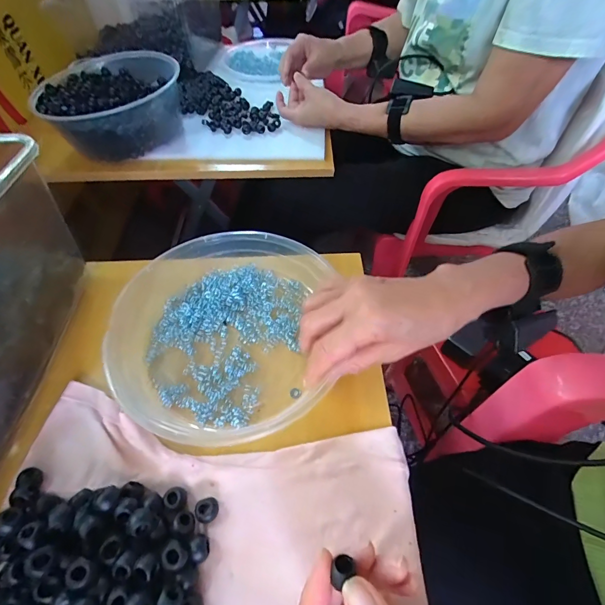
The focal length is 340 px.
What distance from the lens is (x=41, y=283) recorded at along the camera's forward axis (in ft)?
0.943

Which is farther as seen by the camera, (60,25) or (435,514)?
(60,25)

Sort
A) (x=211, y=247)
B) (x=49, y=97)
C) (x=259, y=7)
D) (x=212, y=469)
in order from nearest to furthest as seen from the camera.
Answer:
1. (x=212, y=469)
2. (x=211, y=247)
3. (x=49, y=97)
4. (x=259, y=7)

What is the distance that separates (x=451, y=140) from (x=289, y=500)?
557 millimetres

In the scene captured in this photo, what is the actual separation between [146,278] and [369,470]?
27.9 cm

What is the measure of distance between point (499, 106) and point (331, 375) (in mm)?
473

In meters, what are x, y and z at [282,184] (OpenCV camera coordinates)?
(-0.034, -0.203, 0.595)

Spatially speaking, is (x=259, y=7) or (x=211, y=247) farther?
(x=259, y=7)

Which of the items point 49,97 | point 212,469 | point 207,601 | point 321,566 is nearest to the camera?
point 321,566

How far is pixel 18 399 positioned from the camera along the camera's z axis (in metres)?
0.274

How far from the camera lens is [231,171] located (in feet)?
1.876

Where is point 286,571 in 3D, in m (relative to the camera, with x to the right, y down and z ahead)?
(-0.010, 0.172, 0.221)

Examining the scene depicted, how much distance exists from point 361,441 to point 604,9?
0.535 metres

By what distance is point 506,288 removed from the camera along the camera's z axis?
28.0 cm

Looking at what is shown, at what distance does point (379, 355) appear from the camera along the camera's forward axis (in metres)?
0.266

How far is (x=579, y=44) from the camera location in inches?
15.74

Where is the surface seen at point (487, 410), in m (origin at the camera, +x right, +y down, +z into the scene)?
(0.238, 0.138, 0.442)

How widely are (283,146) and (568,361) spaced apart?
1.668 ft

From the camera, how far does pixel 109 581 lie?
0.203m

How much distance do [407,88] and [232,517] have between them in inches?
25.14

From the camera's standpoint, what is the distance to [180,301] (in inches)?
13.50

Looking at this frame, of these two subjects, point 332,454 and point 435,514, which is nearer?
point 332,454

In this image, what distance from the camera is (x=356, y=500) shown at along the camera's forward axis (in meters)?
0.243
